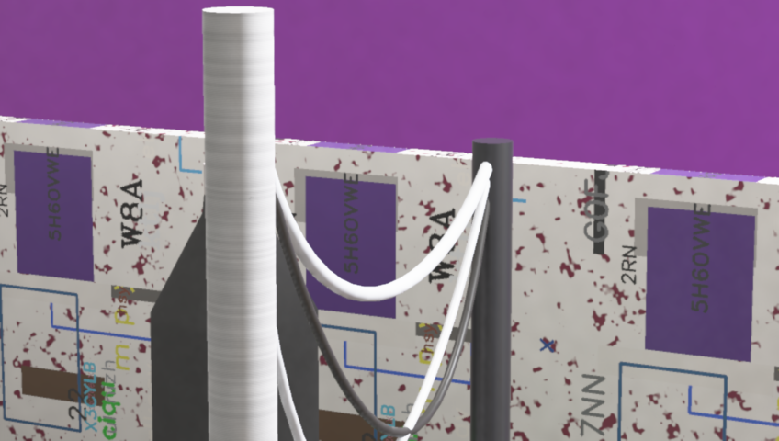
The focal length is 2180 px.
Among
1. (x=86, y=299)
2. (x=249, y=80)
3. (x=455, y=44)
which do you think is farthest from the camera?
(x=455, y=44)

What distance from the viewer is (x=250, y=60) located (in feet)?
2.607

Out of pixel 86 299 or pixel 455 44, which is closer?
pixel 86 299

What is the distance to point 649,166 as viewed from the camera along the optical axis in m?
4.511

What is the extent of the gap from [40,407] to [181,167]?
0.214 meters

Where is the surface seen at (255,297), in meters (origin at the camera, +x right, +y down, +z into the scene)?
(-0.050, 0.029, 0.811)

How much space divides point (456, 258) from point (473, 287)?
26.8 cm

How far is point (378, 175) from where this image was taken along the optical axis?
4.423ft

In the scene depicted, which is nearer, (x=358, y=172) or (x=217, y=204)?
(x=217, y=204)

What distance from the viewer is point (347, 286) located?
0.911 m

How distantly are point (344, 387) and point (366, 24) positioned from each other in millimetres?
4053

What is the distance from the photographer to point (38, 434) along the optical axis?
1513 mm

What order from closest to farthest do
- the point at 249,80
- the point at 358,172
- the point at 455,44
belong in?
the point at 249,80 < the point at 358,172 < the point at 455,44

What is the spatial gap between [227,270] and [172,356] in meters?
0.315

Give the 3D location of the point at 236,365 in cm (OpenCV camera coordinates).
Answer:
(-5.7, 5.4, 81.4)

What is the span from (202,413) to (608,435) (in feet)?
0.970

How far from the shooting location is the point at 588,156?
460.5cm

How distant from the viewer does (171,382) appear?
111.7 centimetres

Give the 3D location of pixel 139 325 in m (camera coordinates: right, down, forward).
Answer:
(-0.167, 0.070, 1.456)

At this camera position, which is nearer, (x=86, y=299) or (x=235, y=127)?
(x=235, y=127)

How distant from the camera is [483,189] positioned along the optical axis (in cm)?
106.2

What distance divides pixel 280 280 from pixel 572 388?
259 millimetres

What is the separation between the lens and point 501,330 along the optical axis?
108.7 centimetres
